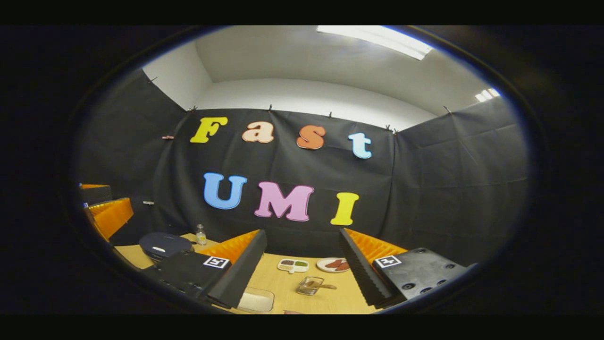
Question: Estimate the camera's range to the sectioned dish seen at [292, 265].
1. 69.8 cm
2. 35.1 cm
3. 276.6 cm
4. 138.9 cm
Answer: 1.

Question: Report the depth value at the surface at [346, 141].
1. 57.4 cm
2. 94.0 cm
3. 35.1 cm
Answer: 2.

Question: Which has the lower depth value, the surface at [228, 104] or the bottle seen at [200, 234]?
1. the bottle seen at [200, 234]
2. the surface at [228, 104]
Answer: 1.

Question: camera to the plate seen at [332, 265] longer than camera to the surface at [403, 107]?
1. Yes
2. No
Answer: 2.

